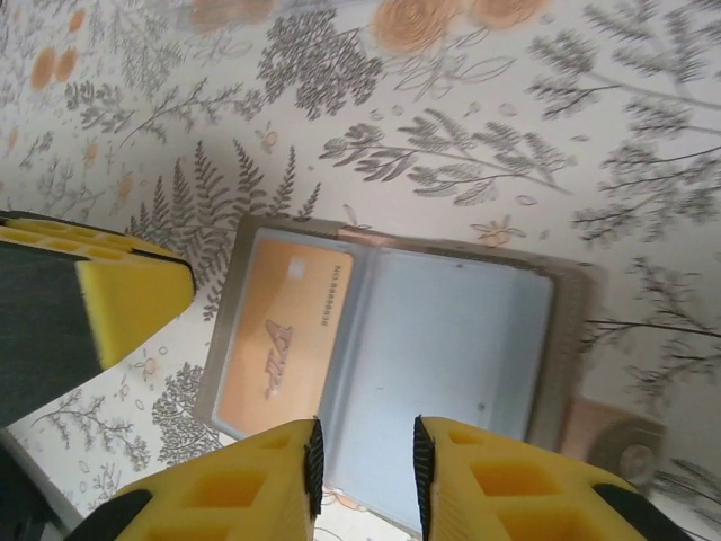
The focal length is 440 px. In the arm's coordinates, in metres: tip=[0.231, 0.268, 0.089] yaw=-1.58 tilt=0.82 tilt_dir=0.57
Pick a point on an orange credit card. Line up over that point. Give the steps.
Orange credit card: at (282, 338)
Spot straight below the gripper: (465, 411)
Error right in the picture ≈ -0.078 m
Error up in the picture ≈ 0.028 m
Picture right, in the arm's axes = (cos(yaw), sin(yaw)) = (cos(-1.58), sin(-1.58)) = (-0.009, -1.000)
Picture up, in the arm's axes = (-sin(yaw), cos(yaw)) = (1.000, -0.009)
Move = error right × picture right + error up × picture up = -0.078 × (-0.009, -1.000) + 0.028 × (1.000, -0.009) = (0.029, 0.078) m
Goal = tip + move = (0.231, 0.268) + (0.029, 0.078) = (0.260, 0.346) m
Distance to move = √(0.029² + 0.078²) = 0.083 m
Lined up already (within 0.02 m)? 0.083 ≥ 0.02, so no
